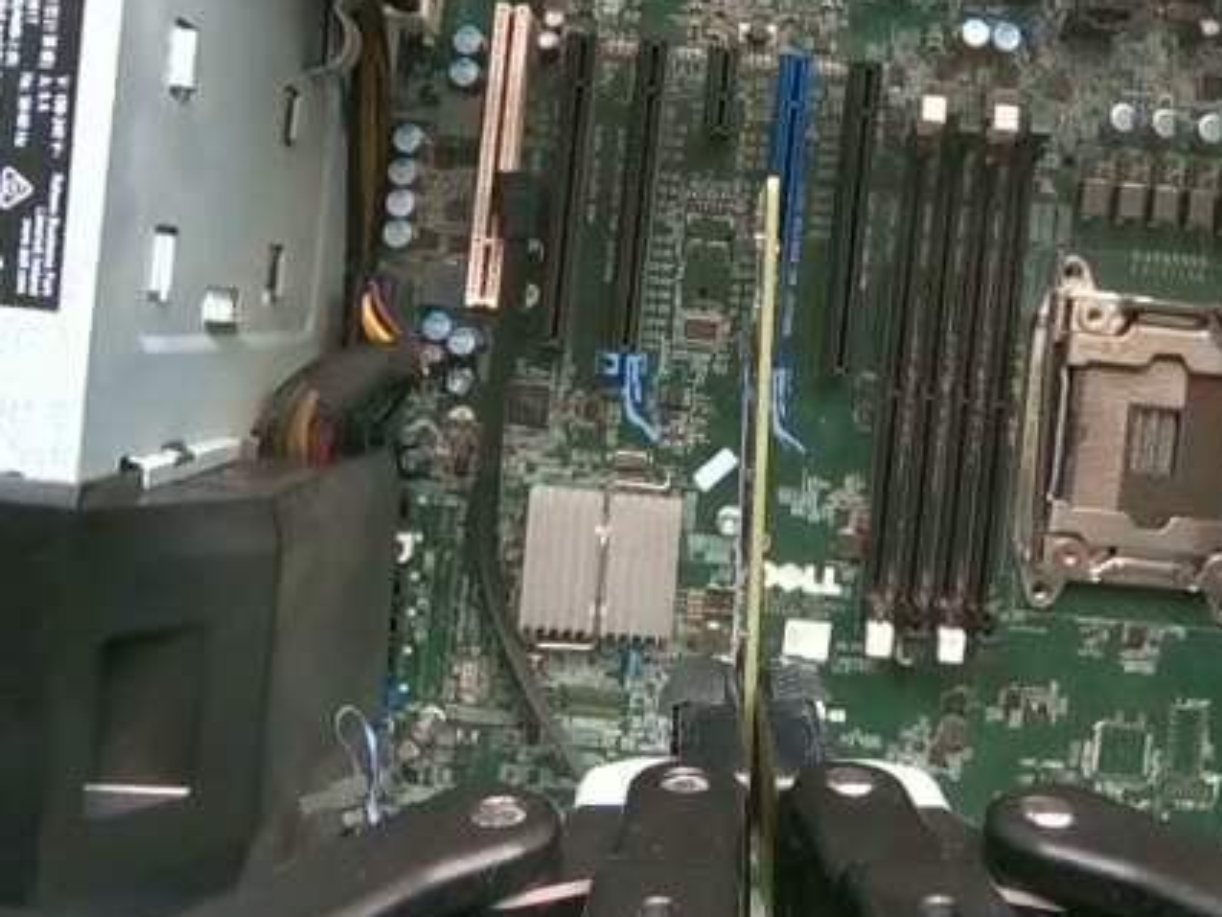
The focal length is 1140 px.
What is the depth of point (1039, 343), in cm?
32.9
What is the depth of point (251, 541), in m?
0.21
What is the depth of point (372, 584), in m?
0.28
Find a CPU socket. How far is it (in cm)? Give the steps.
Pixel: (1151, 435)
Edges: (1139, 585), (1165, 302)
Apparent size = sqrt((1165 - 1139)^2 + (585 - 302)^2) = 284 px
Physical size: about 8.3 cm
Distance from the camera = focal length * physical size / apparent size = 1140 * 8.3 / 284 = 33.3 cm
